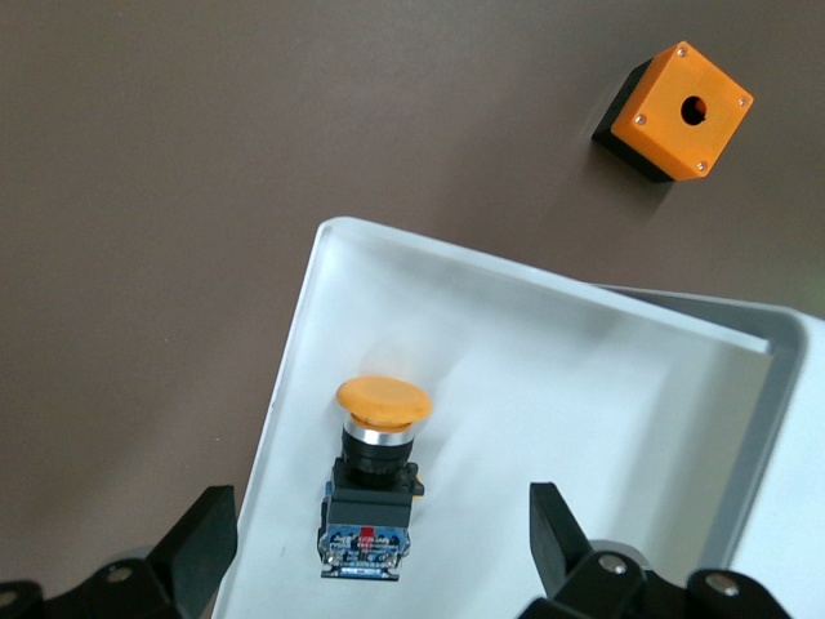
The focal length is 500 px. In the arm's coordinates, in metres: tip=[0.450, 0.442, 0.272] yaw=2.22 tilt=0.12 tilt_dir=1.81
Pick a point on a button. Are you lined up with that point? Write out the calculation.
Button: at (374, 471)
Spot straight below the gripper: (378, 449)
Gap right in the picture ≈ -0.002 m
Gap up in the picture ≈ -0.010 m
Picture right, in the arm's axes = (cos(yaw), sin(yaw)) = (cos(2.22), sin(2.22)) = (-0.605, 0.797)
Picture up, in the arm's axes = (-sin(yaw), cos(yaw)) = (-0.797, -0.605)
Move = gap right * picture right + gap up * picture up = -0.002 * (-0.605, 0.797) + (-0.010) * (-0.797, -0.605) = (0.009, 0.004) m
New position = tip + move = (0.450, 0.442) + (0.009, 0.004) = (0.459, 0.446) m
Length of the move = sqrt(0.009^2 + 0.004^2) = 0.010 m
Lined up (within 0.02 m)? 0.010 < 0.02, so yes
